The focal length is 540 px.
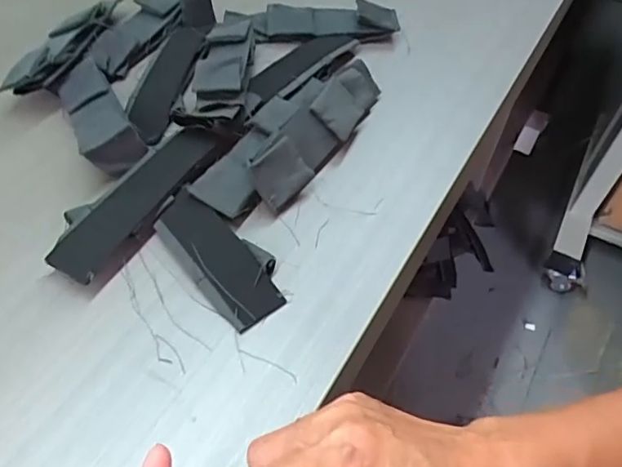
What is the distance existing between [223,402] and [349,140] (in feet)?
0.883

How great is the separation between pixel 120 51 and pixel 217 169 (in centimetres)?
21.5

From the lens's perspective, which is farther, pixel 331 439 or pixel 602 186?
pixel 602 186

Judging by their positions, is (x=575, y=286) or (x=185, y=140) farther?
(x=575, y=286)

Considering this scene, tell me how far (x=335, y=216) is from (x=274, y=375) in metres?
0.148

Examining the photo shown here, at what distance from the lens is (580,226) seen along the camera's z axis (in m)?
1.254

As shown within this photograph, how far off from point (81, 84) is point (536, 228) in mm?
1341

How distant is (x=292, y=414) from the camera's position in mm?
356

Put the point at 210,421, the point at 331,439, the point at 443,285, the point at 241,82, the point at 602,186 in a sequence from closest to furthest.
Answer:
the point at 331,439
the point at 210,421
the point at 241,82
the point at 443,285
the point at 602,186

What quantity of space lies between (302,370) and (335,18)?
0.406 meters

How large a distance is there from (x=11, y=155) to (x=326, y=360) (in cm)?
39.0

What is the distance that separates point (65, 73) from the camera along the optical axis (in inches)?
20.69

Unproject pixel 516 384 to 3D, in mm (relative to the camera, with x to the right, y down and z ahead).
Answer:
(423, 310, 1107)

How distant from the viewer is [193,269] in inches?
16.19

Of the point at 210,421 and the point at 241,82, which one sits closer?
the point at 210,421

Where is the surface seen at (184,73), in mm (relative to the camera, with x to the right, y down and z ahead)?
(-127, -162, 543)

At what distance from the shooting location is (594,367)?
3.736ft

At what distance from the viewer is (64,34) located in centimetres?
53.7

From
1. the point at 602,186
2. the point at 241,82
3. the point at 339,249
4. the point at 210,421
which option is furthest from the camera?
the point at 602,186

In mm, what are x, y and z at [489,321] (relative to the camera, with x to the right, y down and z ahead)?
(400, 197, 1205)

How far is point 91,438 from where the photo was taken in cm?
33.7

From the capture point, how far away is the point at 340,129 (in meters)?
0.489

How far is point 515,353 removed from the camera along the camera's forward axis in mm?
1169
